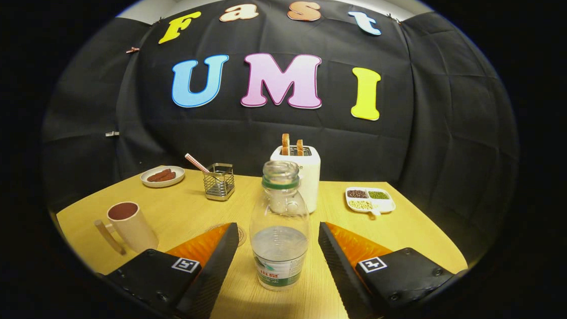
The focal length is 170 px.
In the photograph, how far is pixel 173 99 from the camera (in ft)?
2.217

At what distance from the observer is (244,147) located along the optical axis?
2.337ft

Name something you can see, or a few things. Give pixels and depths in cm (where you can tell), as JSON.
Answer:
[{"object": "toaster", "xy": [302, 173]}, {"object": "bottle", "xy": [279, 228], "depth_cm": 12.2}, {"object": "table", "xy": [408, 228], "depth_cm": 28.5}]

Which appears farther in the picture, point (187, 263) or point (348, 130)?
point (348, 130)

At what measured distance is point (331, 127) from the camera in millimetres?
674

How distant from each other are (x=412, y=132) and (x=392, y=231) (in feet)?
2.237

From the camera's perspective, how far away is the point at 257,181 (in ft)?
1.989

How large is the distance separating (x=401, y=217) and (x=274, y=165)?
42.3 centimetres

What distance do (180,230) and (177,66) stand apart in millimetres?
921

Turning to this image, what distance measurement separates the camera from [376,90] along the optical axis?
2.075 feet

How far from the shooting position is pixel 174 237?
257 millimetres

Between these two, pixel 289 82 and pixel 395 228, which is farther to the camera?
pixel 289 82

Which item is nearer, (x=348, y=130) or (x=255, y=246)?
(x=255, y=246)

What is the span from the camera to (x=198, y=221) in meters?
0.332

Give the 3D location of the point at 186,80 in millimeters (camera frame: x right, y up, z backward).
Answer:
(-499, 467, -651)

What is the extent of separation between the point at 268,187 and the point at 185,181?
2.011ft

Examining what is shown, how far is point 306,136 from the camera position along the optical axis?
0.685 m

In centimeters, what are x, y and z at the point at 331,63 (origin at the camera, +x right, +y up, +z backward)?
(22.3, 50.2, -61.2)
